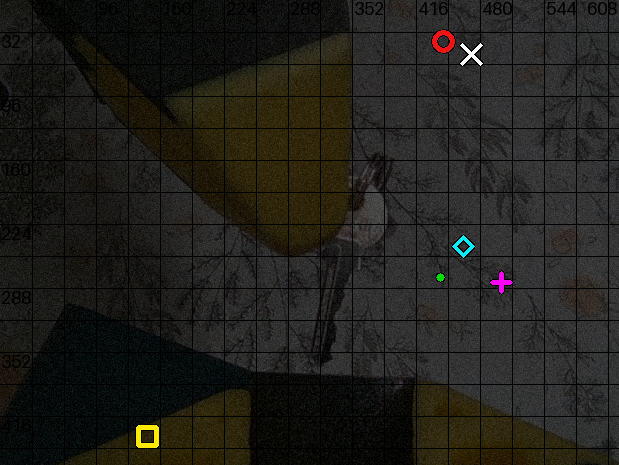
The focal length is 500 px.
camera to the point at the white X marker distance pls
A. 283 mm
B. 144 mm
A
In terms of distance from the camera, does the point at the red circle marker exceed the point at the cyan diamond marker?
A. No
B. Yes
B
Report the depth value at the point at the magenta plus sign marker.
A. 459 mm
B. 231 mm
B
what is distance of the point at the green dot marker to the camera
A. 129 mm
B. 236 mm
B
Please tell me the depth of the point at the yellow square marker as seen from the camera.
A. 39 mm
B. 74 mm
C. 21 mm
B
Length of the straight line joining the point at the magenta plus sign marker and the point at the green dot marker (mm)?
28 mm
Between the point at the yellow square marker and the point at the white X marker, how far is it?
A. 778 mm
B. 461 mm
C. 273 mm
C
